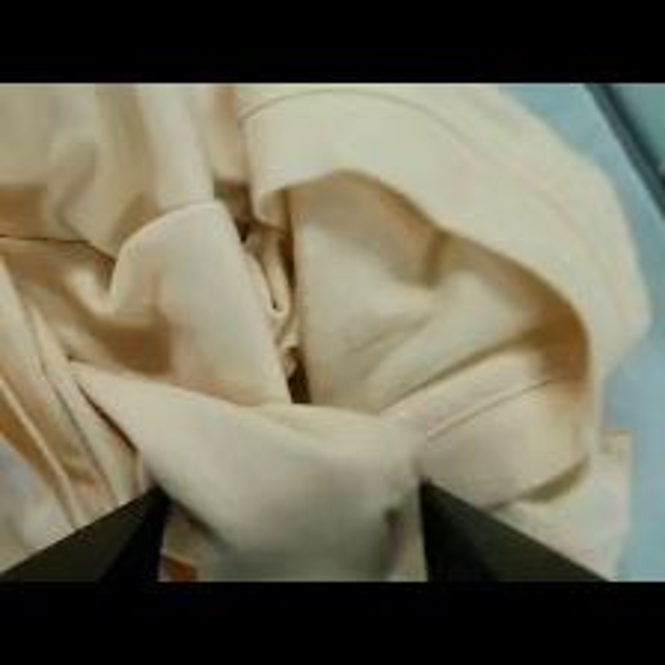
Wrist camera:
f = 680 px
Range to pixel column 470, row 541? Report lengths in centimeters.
15.7 cm
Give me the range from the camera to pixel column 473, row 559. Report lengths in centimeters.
15.5 cm
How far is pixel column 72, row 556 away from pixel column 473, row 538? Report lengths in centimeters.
8.9 cm
